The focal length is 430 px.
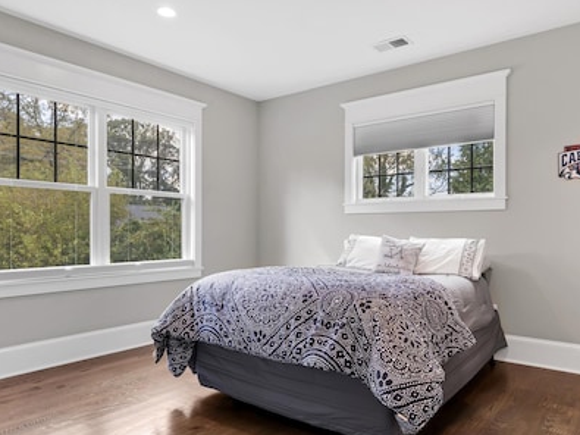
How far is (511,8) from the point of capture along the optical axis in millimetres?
3072

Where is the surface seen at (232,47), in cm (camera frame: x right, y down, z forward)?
(-49, -148, 392)

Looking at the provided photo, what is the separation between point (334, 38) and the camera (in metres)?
3.67

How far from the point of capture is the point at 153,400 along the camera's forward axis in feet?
9.21

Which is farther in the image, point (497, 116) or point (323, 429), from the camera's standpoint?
point (497, 116)

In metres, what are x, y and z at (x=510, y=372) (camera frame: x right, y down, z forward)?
(1.72, 1.21, 3.16)

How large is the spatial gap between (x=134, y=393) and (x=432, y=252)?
244 cm

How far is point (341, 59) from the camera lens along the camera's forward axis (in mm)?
4102

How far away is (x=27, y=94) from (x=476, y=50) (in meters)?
3.74

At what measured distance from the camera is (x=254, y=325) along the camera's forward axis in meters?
2.45

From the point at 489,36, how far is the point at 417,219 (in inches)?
65.3

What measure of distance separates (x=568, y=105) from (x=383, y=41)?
157cm

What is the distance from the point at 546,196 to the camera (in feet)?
10.8

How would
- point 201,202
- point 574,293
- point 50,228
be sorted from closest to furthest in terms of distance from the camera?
point 574,293, point 50,228, point 201,202

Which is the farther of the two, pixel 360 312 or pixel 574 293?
pixel 574 293

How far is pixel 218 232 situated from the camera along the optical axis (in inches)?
195

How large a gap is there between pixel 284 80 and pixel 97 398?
135 inches

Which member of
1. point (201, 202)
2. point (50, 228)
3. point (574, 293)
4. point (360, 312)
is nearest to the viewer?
point (360, 312)

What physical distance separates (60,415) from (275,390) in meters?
1.30

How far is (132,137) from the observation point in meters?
4.32

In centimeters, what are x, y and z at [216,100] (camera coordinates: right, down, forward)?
(-80, -130, 499)

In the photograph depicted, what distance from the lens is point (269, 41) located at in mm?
3769
